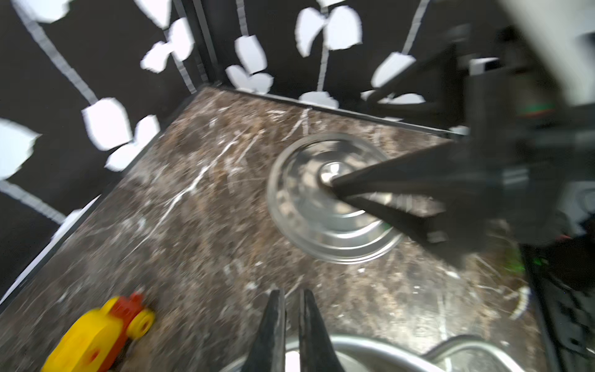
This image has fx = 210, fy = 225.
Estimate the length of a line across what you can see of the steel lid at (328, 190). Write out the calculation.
True size ≈ 26.1 cm
Edge pixels: (318, 133), (343, 263)
Apparent size = √((343 - 318)² + (263 - 133)²) = 132 px
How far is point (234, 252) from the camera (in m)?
0.334
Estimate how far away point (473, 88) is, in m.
0.096
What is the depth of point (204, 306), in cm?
29.4
